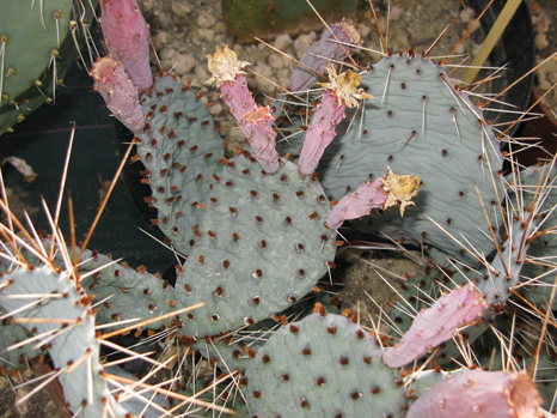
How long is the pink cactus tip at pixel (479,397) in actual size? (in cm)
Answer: 5.0 centimetres
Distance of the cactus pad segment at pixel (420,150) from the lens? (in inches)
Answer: 18.5 inches
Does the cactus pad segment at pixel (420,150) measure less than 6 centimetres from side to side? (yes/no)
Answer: No
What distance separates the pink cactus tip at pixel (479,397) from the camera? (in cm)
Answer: 31.1 centimetres
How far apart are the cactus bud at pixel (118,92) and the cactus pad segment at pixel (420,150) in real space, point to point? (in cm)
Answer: 17.8 centimetres
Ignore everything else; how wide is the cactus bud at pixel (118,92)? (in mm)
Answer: 18 millimetres
